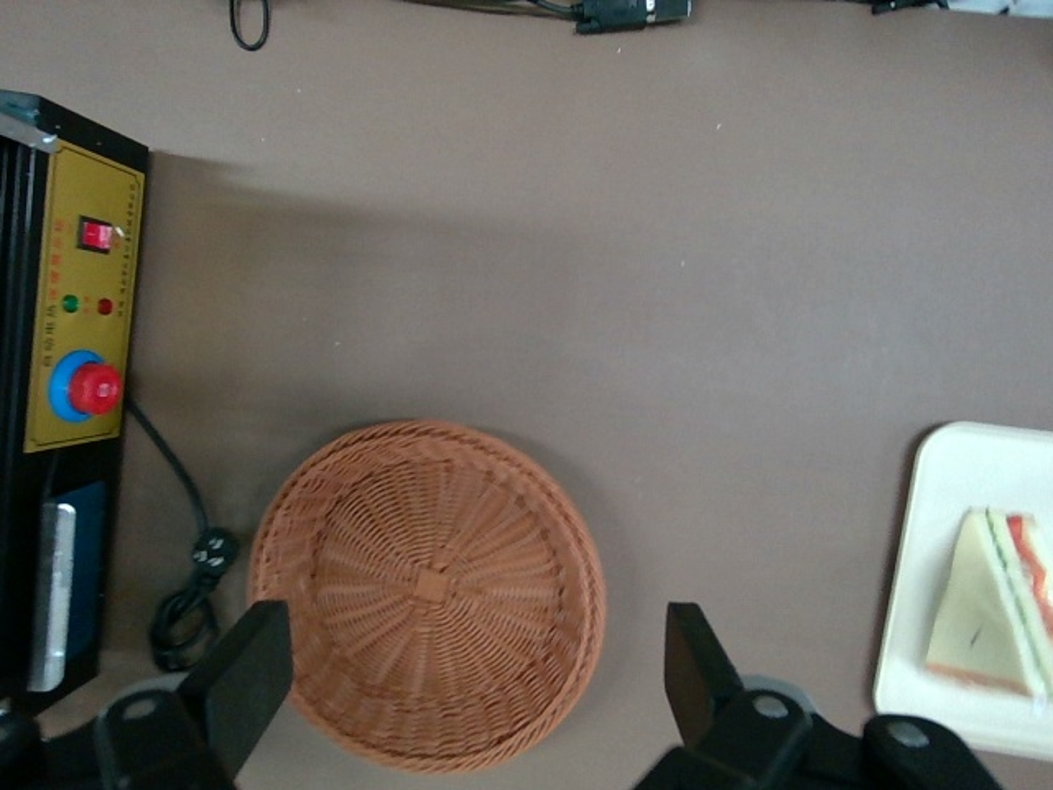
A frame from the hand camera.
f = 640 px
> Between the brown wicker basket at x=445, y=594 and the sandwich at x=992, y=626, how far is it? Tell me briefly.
0.454 m
